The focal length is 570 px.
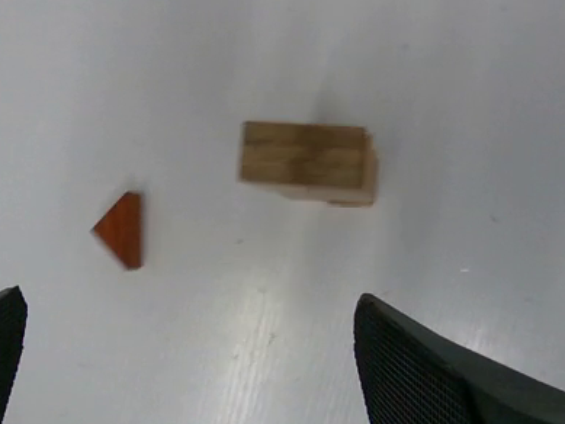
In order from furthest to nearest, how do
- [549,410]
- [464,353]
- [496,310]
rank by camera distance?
1. [496,310]
2. [464,353]
3. [549,410]

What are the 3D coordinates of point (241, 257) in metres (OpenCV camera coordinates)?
(-0.031, 0.034, 0.423)

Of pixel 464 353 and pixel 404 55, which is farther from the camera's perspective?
pixel 404 55

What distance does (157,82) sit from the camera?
1.429 ft

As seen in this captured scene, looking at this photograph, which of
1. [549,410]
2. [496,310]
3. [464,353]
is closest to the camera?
[549,410]

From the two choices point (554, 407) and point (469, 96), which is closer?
point (554, 407)

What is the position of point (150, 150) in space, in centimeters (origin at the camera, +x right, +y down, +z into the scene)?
(-10.3, -4.8, 43.4)

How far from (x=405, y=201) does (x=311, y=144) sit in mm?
160

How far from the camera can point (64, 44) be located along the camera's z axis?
17.53 inches

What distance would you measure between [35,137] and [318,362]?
0.28 meters

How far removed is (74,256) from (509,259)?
31.9 cm

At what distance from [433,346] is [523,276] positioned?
0.32 metres

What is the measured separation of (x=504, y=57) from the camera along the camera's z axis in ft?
1.34

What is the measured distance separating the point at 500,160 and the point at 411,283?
0.335ft

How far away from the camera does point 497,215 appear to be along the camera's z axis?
1.329 ft

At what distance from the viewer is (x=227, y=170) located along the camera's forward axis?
42.7cm

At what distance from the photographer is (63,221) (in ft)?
1.44

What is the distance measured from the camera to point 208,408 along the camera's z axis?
16.58 inches

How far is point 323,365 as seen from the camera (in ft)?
1.36

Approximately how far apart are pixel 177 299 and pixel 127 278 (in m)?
0.04

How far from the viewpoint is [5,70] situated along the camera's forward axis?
1.479ft

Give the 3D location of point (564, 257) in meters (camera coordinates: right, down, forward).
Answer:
(0.185, 0.031, 0.399)

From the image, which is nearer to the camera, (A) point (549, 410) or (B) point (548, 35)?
(A) point (549, 410)
